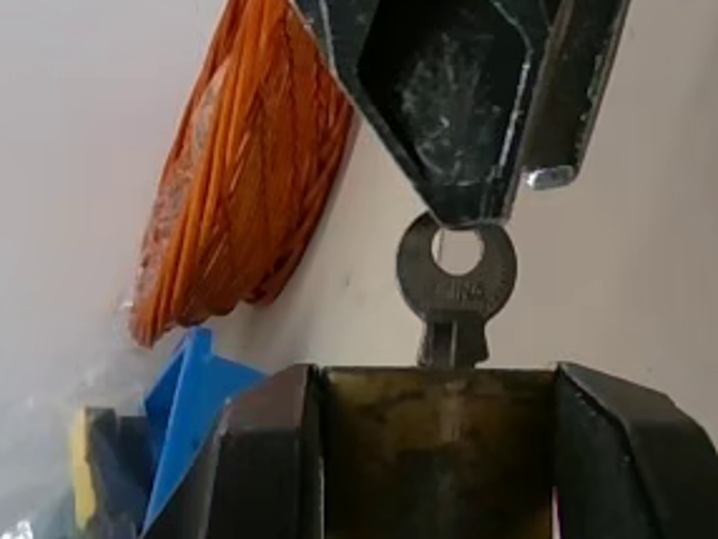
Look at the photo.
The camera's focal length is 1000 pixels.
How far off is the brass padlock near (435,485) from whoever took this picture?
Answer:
That's 10.2 centimeters.
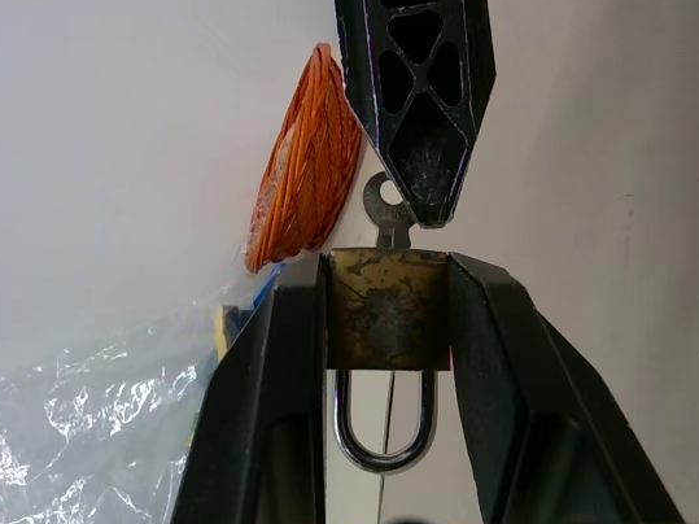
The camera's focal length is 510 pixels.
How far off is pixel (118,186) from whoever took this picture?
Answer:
That's 66.4 centimeters.
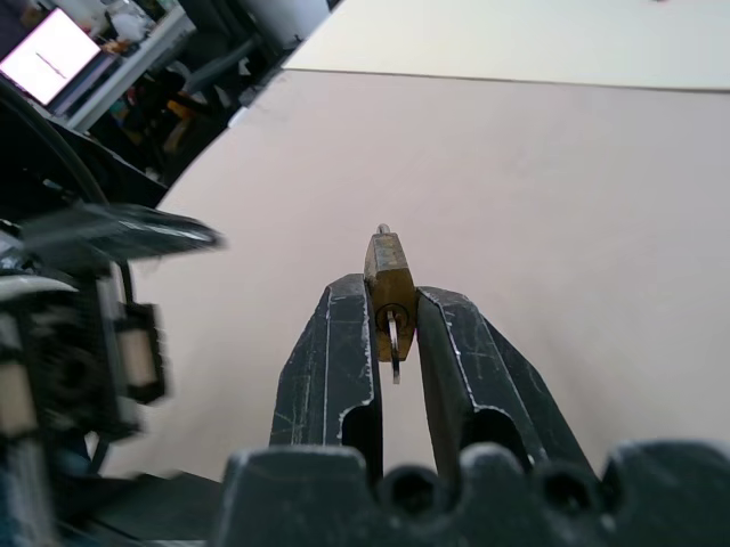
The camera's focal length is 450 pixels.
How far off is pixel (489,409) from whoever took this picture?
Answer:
That's 6.2 centimeters.
